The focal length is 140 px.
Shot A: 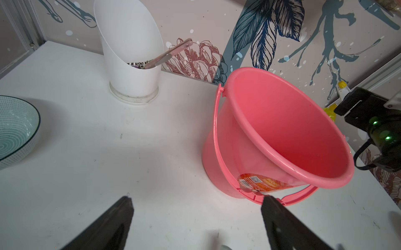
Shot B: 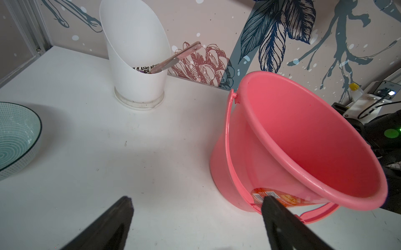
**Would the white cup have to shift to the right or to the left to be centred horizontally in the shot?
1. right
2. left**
1

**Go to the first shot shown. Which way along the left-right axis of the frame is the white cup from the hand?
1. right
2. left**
2

